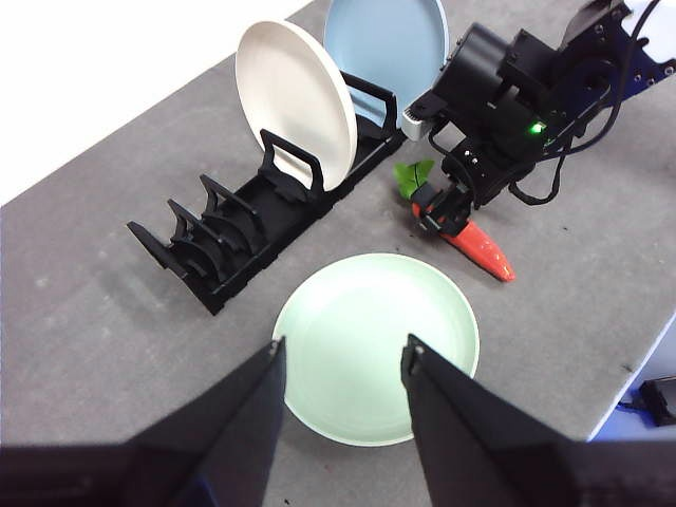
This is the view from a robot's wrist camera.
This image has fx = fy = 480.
the spot at pixel (x=533, y=241) depth value:
53.1 centimeters
true distance the spot at pixel (x=455, y=220) to the spot at pixel (x=362, y=194):
15.8 centimeters
lens-to-spot at pixel (x=593, y=486) distance:
5.2 centimeters
